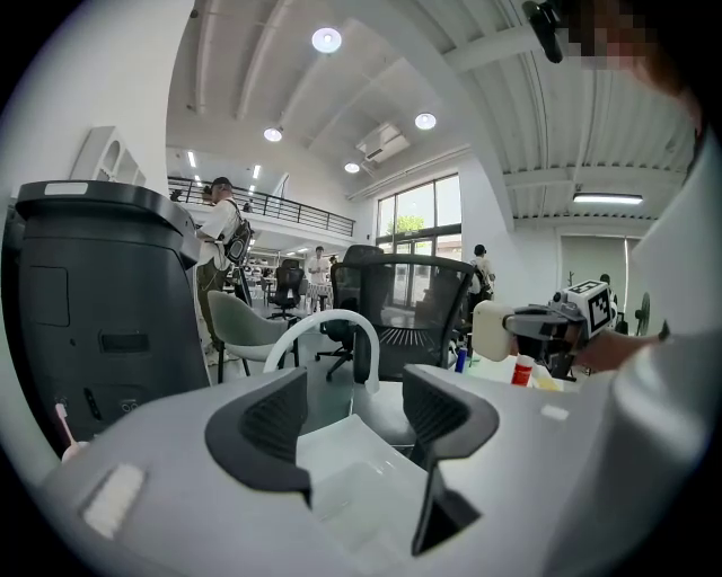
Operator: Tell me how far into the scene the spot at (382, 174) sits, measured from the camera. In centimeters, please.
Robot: 586.2cm, roughly.
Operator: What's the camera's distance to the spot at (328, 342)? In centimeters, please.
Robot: About 221.5cm from the camera.
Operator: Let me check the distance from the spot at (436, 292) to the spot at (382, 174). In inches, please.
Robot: About 266.7in apart.
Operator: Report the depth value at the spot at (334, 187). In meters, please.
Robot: Its depth is about 6.611m.
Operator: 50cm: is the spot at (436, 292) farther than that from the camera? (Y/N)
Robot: Y.
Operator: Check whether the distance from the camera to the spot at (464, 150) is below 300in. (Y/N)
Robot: Y.
